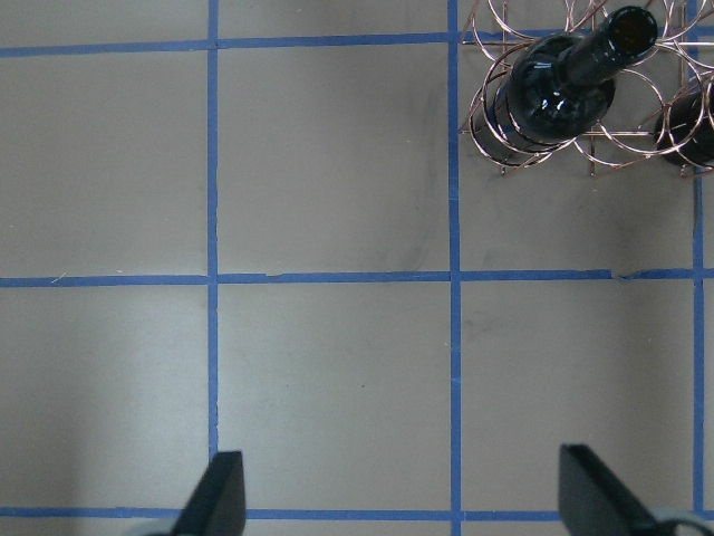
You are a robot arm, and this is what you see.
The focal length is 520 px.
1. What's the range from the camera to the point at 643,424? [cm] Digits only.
50.9
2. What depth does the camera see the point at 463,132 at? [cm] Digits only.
51.3
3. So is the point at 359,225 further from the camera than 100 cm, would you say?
no
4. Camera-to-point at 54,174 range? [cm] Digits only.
53.2
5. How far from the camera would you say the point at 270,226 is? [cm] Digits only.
52.4
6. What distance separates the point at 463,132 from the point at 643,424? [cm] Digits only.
34.0
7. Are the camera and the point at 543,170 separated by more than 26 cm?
yes
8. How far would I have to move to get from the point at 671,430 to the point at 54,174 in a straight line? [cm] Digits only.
67.6
